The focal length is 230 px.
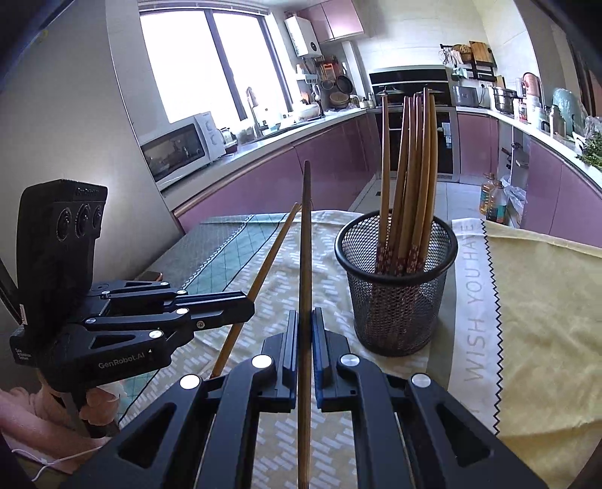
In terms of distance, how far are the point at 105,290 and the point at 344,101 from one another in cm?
281.7

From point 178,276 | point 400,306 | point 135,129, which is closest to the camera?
point 400,306

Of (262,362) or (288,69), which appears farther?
(288,69)

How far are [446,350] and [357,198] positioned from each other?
1.836 meters

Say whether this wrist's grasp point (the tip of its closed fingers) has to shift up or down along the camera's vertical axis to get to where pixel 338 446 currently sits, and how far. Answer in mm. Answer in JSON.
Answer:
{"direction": "down", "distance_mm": 99}

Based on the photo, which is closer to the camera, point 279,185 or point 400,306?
point 400,306

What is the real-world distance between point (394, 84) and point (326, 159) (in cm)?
146.7

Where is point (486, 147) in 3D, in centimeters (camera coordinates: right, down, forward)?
(167.1, -103.3, 141.5)

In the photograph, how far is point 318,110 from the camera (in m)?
1.804

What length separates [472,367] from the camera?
138 millimetres

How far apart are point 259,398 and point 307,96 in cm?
239.0

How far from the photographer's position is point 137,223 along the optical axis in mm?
449

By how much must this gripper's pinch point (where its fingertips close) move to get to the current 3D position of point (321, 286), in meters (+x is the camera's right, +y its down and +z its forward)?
(0.020, -0.007, 0.138)

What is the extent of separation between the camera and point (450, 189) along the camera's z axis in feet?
5.763

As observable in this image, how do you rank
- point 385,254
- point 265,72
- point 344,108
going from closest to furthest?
point 385,254 → point 265,72 → point 344,108

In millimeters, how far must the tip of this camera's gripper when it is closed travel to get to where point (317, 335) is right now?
35

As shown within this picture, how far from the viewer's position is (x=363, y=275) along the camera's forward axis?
5.19 inches

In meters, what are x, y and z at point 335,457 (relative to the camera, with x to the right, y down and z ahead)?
(0.024, 0.142, 0.120)

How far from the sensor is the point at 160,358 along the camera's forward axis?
9.1cm

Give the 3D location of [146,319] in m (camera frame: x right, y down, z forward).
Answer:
(-0.086, 0.032, 0.103)

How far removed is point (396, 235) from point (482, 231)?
182 mm

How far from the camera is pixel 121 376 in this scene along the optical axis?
0.073 meters

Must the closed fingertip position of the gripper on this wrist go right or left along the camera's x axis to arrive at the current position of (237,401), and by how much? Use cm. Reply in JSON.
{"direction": "left", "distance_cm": 2.0}

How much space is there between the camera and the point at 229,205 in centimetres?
78.9

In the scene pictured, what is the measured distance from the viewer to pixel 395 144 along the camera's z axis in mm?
1929

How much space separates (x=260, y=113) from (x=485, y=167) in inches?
80.73
